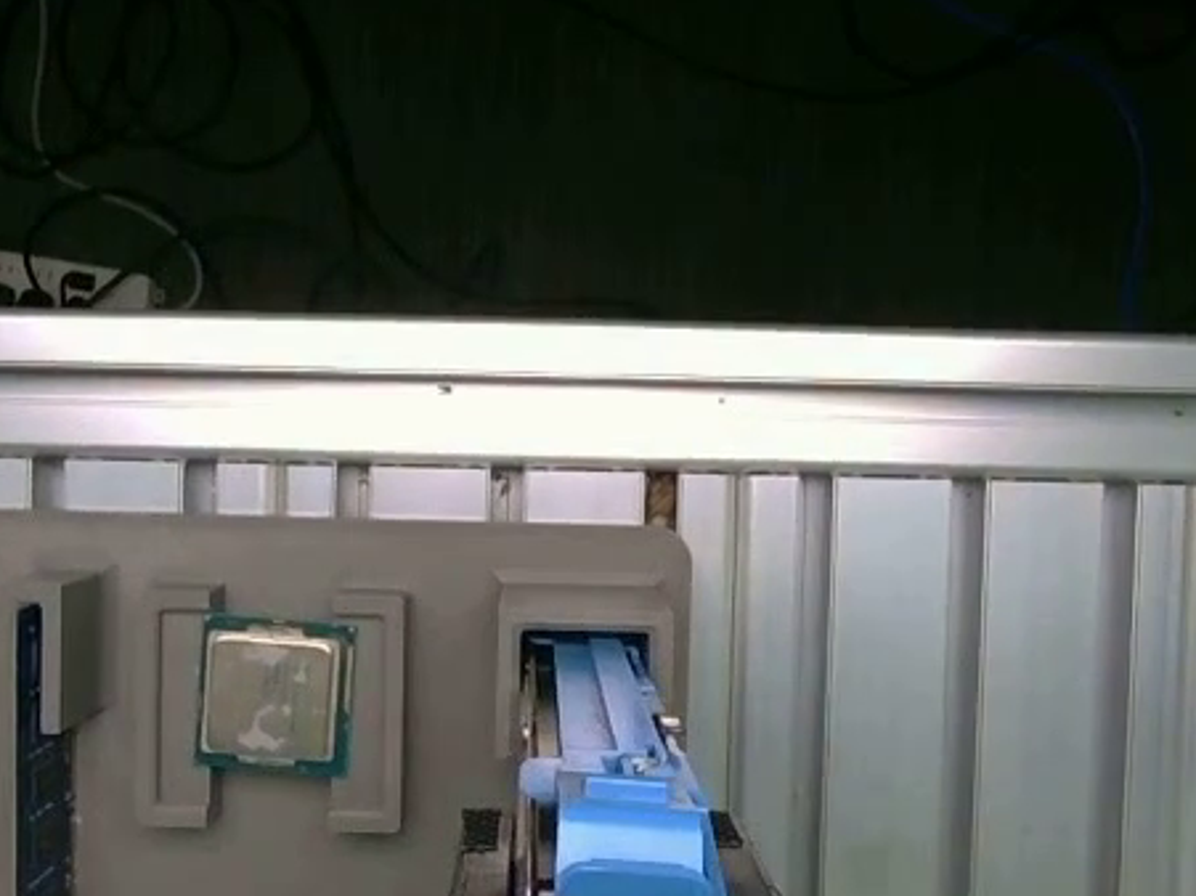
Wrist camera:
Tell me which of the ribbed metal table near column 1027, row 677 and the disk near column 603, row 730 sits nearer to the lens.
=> the disk
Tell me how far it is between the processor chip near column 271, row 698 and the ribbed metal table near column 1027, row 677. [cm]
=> 19.3 centimetres
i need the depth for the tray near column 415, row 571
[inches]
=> 10.3 inches
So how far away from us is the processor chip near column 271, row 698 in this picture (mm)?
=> 252 millimetres
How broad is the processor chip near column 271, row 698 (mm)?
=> 36 millimetres
